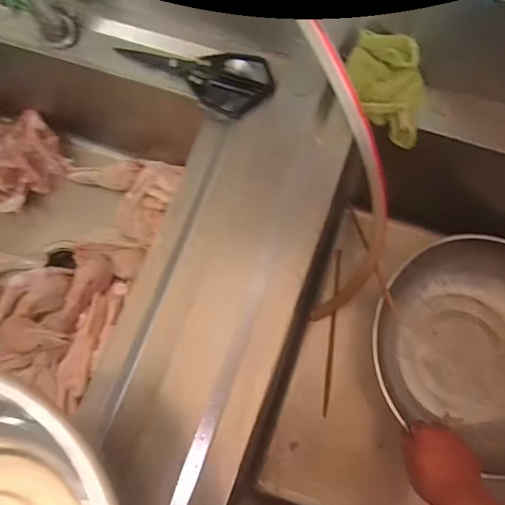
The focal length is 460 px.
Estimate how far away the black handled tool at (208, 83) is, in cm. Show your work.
Opposite edges: (118, 53), (265, 58)
Physical size parallel to the image plane ≈ 18.9 cm
Size in pixels = √((265 − 118)² + (58 − 53)²) = 147 px
Distance from the camera = focal length × physical size / size in pixels = 460 × 18.9 / 147 = 59.1 cm
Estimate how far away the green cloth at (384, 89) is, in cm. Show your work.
Opposite edges: (398, 33), (398, 147)
Physical size parallel to the image plane ≈ 13.0 cm
Size in pixels = 147 − 33 = 114 px
Distance from the camera = focal length × physical size / size in pixels = 460 × 13.0 / 114 = 52.5 cm
